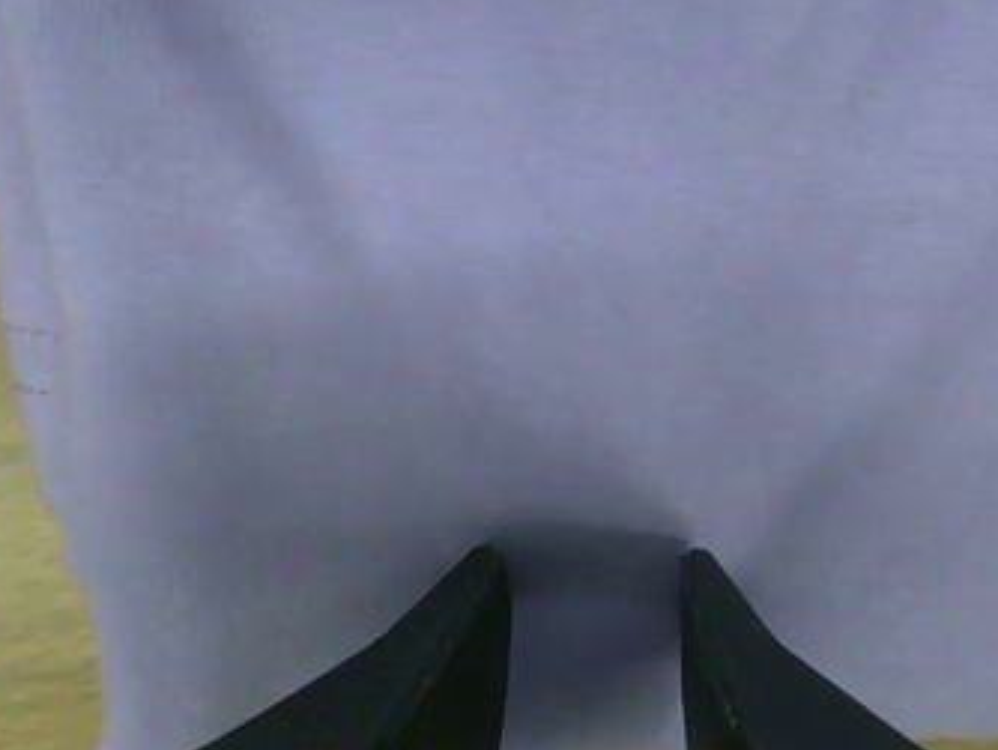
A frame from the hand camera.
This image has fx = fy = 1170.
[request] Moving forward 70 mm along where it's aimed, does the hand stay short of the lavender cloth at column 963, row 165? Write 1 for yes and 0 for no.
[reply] 0
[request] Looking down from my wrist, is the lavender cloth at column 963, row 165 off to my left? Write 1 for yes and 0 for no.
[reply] 0
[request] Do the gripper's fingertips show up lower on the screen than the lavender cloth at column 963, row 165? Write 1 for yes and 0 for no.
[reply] 1
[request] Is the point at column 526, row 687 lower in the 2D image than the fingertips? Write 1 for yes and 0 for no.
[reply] 1
